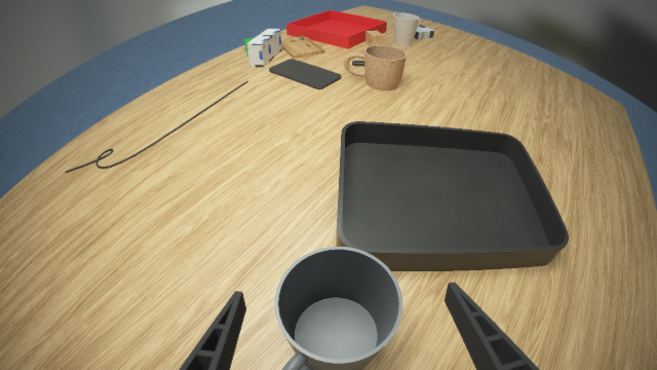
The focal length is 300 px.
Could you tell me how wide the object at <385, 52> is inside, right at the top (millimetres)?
78
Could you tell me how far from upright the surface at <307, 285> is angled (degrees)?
1
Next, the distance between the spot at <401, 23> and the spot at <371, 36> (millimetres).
97
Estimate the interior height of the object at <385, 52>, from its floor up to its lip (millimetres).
64
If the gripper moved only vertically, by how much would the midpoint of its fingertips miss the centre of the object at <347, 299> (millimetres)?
18
